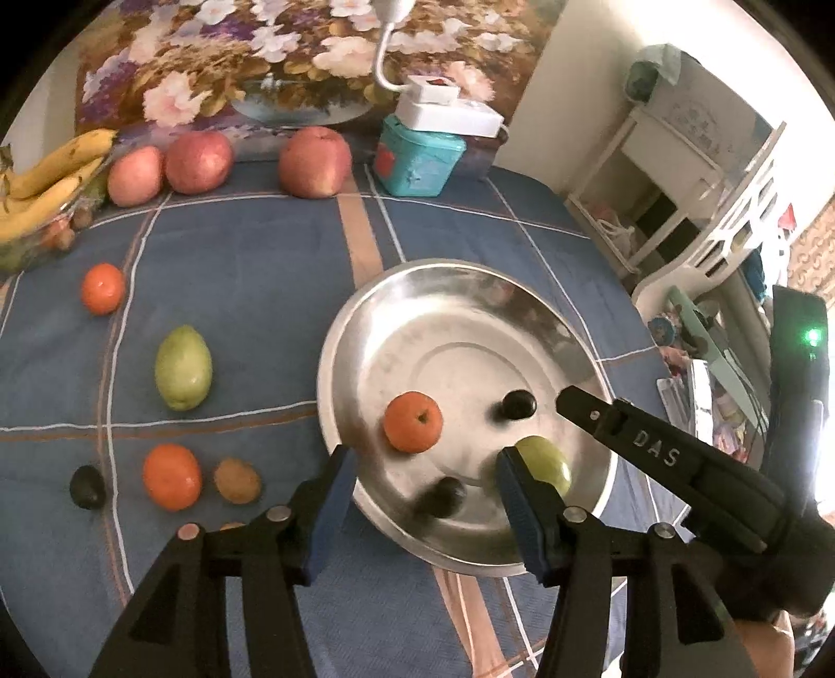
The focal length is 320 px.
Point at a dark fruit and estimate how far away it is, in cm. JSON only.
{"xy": [520, 403], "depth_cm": 21.8}
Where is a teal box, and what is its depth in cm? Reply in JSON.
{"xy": [413, 163], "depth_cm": 28.3}
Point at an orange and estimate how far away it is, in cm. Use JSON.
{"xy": [172, 479], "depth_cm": 11.5}
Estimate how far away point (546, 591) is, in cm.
17.4
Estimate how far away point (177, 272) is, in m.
0.19
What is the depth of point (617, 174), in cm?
49.3
